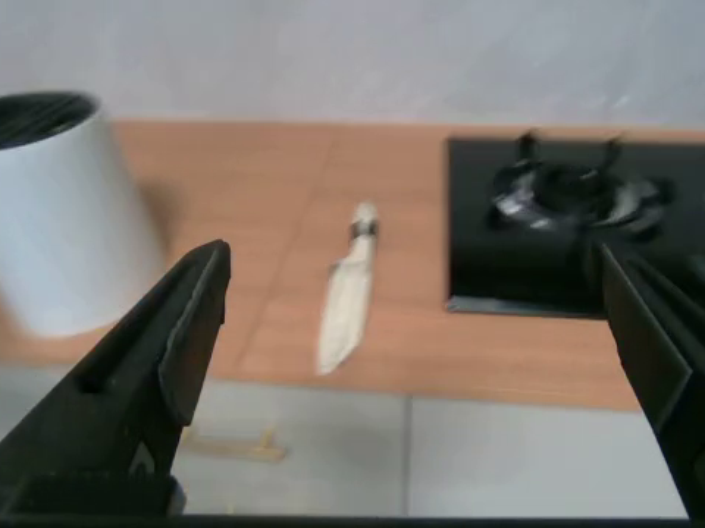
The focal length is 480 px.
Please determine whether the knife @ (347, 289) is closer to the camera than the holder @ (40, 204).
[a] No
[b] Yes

a

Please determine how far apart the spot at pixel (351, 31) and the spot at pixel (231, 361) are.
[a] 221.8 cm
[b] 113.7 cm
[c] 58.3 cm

c

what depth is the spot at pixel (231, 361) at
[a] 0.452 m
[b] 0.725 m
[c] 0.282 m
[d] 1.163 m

a

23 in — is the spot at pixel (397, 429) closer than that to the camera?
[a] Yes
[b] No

a

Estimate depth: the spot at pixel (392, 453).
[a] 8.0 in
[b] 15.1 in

b

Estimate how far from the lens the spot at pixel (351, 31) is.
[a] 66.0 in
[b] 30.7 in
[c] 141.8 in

b

